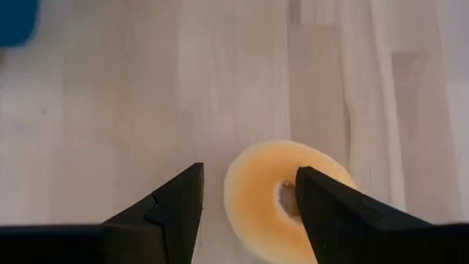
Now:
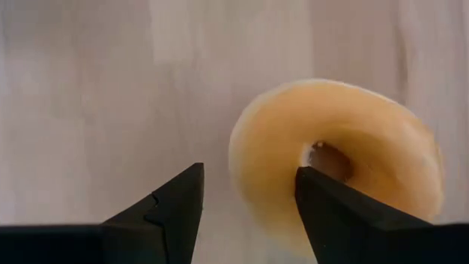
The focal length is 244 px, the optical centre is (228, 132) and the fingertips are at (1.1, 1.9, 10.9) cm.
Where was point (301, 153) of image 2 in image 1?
[274, 189]
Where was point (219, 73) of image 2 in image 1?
[223, 123]
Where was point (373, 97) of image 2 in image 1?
[322, 157]
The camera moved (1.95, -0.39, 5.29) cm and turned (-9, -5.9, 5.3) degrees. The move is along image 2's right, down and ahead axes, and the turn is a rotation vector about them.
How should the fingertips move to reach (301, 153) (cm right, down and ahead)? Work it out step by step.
Match in image 1: (274, 189)
Lens distortion: small, but the parallax is too slight for a reliable depth
Estimated depth ≈ 10.9 cm
Right of the camera = (x - centre x) * depth / focal length = (301 - 228) * 10.9 / 244 = 3.3 cm
Down from the camera = (y - centre y) * depth / focal length = (153 - 132) * 10.9 / 244 = 0.9 cm
From the fingertips = (right, down, depth) - fingertips = (3.3, 0.9, 10.9) - (1.1, 1.9, 10.9) = (2.2, -1.0, 0.0) cm
Would closing now pinch that exact spot? maybe
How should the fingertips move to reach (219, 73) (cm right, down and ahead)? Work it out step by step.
Match in image 1: (223, 123)
Lens distortion: small
Without the rotation = (223, 123) rotated by (9, 5.9, -5.3) degrees = (246, 83)
Disparity in x = 246 - 219 = 27 px
Pixels from centre = 246 - 228 = 18 px
Depth = (focal length * move right - pixels from centre * move ahead) / disparity = (244 * 1.95 - 18 * 5.29) / 27 = (475.8 - 95.22) / 27 = 380.58 / 27 = 14.1 cm
Right of the camera = (x - centre x) * depth / focal length = (219 - 228) * 14.1 / 244 = -0.5 cm
Down from the camera = (y - centre y) * depth / focal length = (73 - 132) * 14.1 / 244 = -3.4 cm
From the fingertips = (right, down, depth) - fingertips = (-0.5, -3.4, 14.1) - (1.1, 1.9, 10.9) = (-1.6, -5.3, 3.2) cm
Would closing now pinch that exact spot? no
